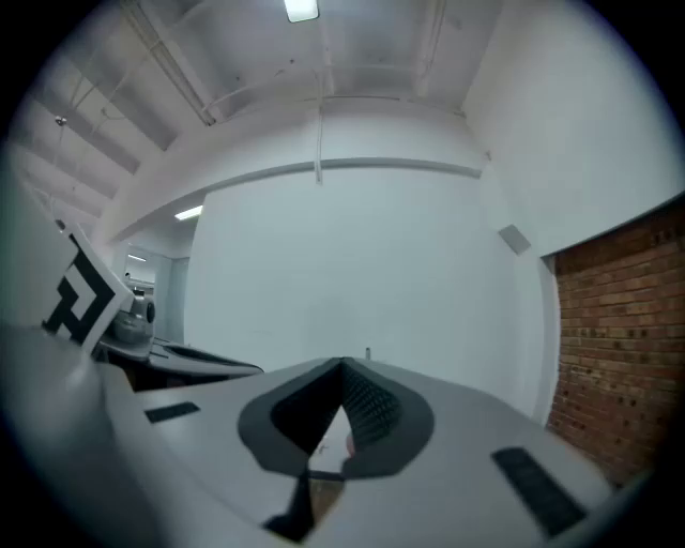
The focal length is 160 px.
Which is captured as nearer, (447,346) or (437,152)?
(447,346)

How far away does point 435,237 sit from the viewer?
831 mm

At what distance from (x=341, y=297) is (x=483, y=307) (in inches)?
31.57

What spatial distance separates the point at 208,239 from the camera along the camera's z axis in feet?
2.971

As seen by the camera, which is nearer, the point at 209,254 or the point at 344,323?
the point at 344,323

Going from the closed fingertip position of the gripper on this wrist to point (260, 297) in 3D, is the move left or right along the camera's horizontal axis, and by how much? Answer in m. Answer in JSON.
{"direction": "left", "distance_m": 0.444}

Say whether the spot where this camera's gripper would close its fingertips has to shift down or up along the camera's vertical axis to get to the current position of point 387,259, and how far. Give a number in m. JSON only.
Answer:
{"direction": "up", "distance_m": 0.126}

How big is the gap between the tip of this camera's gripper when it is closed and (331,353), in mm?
729

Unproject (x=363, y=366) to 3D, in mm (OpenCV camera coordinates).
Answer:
(12, 57, 91)

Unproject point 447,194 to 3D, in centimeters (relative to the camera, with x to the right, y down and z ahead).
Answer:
(67.6, -51.6, 88.1)

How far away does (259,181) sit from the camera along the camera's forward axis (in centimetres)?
96.2

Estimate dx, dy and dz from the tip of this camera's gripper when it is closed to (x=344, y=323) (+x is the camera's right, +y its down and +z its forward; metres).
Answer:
(0.009, 0.194, 0.667)

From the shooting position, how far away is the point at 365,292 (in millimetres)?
796

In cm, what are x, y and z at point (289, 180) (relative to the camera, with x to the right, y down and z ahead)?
(-35.6, -61.3, 94.6)

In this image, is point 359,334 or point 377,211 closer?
point 359,334

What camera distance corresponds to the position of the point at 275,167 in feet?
3.005

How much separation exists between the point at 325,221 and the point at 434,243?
0.617m

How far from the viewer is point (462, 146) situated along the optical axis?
0.894 meters

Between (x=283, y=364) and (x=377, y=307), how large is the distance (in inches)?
22.42

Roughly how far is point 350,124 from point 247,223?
1.041 metres

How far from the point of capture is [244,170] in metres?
0.933

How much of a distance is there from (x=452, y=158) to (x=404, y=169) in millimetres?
383

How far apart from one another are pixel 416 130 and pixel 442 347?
1502 millimetres

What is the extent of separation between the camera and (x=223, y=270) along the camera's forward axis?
857 mm

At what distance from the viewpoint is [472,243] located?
0.812 meters
